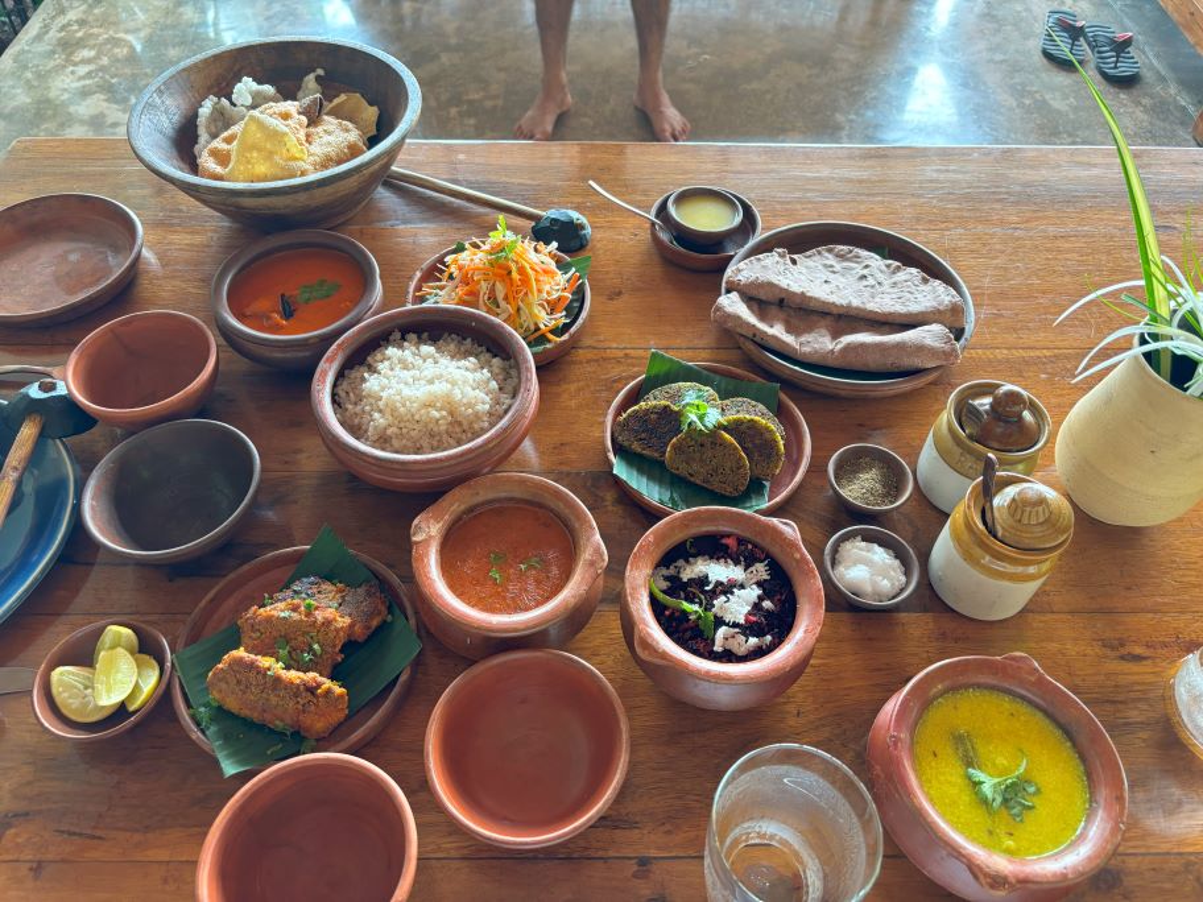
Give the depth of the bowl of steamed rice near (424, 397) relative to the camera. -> It's about 27.6 in away.
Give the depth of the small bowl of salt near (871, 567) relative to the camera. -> It's about 27.3 in away.
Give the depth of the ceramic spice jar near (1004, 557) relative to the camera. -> It's about 24.8 in away.
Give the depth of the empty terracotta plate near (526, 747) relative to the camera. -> It's about 23.9 in away.
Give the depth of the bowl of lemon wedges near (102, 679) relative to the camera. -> It's about 24.5 in away.
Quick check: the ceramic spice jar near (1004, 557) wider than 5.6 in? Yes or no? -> No
